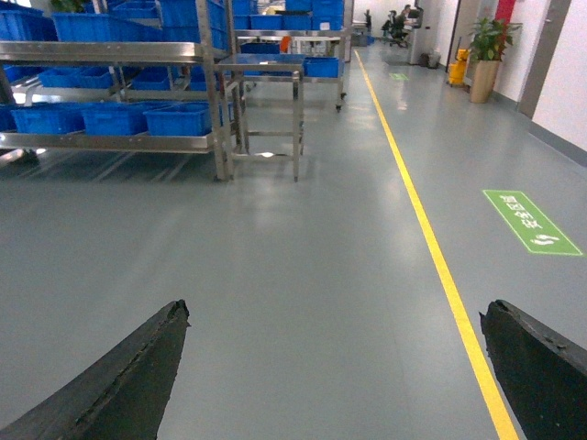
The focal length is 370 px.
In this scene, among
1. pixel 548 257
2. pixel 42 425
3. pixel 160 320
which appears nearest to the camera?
pixel 42 425

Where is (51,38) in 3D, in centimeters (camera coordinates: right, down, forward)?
(-152.4, -116.5, 226.4)

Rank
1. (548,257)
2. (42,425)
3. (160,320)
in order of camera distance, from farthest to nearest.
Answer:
(548,257)
(160,320)
(42,425)

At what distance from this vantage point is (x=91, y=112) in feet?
7.78

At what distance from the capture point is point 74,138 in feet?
7.84

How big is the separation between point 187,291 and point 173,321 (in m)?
1.63

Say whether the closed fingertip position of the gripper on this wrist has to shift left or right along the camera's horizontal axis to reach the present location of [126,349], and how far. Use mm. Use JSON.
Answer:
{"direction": "left", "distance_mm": 46}

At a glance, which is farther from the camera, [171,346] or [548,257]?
[548,257]

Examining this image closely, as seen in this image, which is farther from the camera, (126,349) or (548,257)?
(548,257)

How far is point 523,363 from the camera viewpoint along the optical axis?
0.09 meters

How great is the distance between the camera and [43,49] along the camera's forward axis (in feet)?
6.96

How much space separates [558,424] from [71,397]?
0.10 m

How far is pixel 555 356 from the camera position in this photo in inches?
3.05

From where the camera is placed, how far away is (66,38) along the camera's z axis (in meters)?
2.14

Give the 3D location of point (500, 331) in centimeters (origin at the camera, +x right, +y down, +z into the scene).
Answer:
(5.1, 2.6, 9.3)

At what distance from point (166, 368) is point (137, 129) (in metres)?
2.73

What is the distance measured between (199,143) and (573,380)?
246.5 cm

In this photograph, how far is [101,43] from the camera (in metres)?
2.09

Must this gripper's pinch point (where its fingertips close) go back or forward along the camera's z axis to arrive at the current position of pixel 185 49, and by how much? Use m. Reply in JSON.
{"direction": "forward", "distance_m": 1.968}

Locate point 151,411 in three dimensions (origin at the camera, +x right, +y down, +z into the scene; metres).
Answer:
(-0.033, 0.041, 0.081)

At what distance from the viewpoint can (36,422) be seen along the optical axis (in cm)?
6.0

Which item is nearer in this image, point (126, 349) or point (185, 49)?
point (126, 349)

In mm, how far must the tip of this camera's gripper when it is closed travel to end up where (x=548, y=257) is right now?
2170

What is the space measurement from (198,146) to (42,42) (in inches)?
39.95

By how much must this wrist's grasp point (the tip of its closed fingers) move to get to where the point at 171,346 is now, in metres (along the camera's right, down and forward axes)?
(-0.040, 0.006, -0.012)

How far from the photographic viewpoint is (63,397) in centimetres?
6.6

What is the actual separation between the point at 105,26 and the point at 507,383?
8.582 feet
